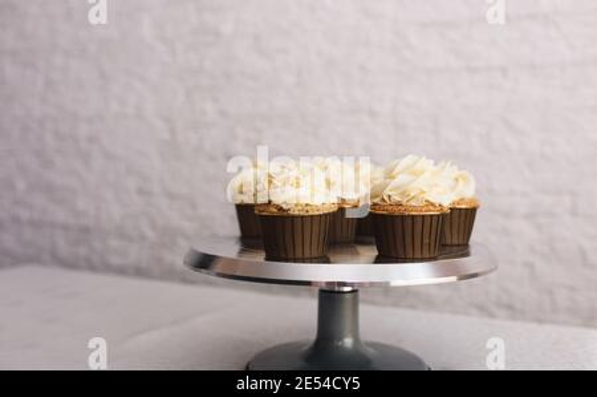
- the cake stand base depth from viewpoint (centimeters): 97.4
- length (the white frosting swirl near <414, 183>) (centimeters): 7.0
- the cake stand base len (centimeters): 16.4
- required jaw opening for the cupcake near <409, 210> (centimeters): 6.7
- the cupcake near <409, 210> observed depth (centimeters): 92.0
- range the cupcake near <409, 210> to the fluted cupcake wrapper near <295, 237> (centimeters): 10.5
